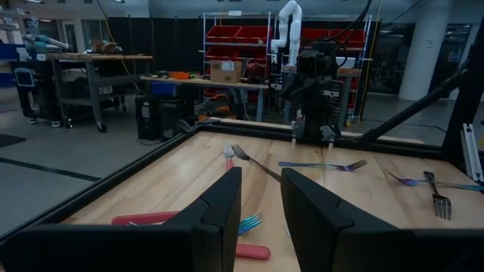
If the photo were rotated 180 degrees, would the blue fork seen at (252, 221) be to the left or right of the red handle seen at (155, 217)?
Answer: left
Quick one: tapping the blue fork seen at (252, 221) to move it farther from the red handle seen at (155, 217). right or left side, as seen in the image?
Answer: left
